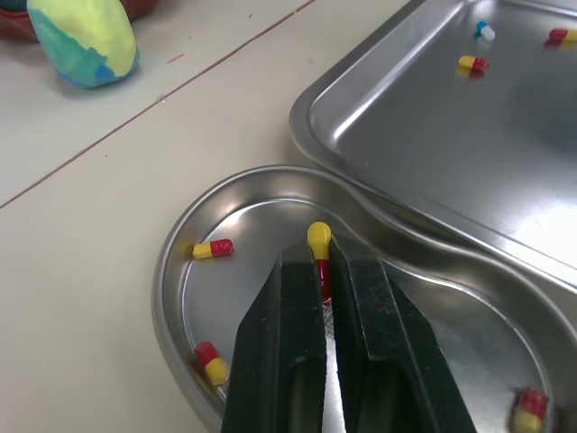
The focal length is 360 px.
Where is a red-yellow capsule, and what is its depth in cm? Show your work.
Location: (215, 367)
Edge pixels: (201, 343), (224, 383)
Apparent size = √((224 − 201)² + (383 − 343)²) = 46 px
Real size ≈ 1.8 cm
Depth = focal length × real size / apparent size = 360 × 1.8 / 46 = 14.1 cm
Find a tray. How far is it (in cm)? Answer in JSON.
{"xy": [503, 322], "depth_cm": 14.8}
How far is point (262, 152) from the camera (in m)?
0.21
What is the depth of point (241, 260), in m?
0.18
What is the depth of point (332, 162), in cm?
18.4
